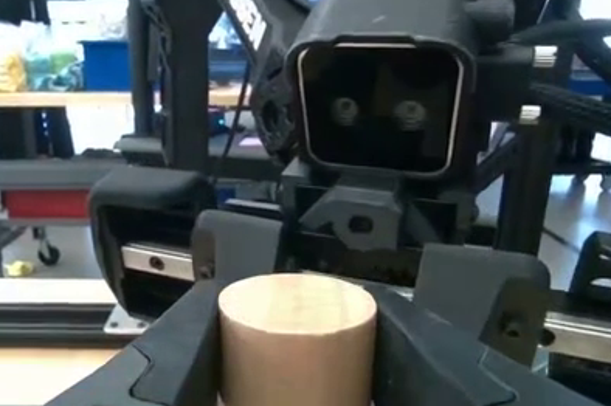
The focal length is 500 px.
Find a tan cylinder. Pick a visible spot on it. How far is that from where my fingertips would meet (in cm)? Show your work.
Where the fingertips would meet: at (292, 314), depth: about 11.0 cm
Tan cylinder: at (298, 316), depth: about 8.8 cm
Forward = object depth - fingertip depth = 8.8 - 11.0 = -2.2 cm
Right of the fingertips: about -0.1 cm
Down from the fingertips: about -0.3 cm
Straight-line distance = sqrt(forward^2 + right^2 + down^2) = sqrt((-2.2)^2 + (-0.1)^2 + (-0.3)^2) = 2.2 cm
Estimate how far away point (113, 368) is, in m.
0.069
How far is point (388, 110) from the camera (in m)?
0.145
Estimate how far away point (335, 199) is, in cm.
15.3
